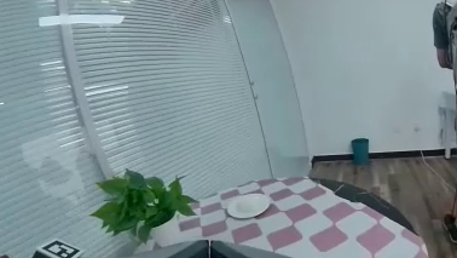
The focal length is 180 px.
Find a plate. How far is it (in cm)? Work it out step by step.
Location: (246, 207)
Opposite edges: (229, 206), (269, 206)
Span in pixels = 269 − 229 = 40 px
Actual span ≈ 14.2 cm
Depth = focal length × actual span ÷ span in pixels = 180 × 14.2 ÷ 40 = 63.9 cm
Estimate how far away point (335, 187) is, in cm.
55.2
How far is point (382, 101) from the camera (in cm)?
154.2
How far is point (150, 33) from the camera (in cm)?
70.5
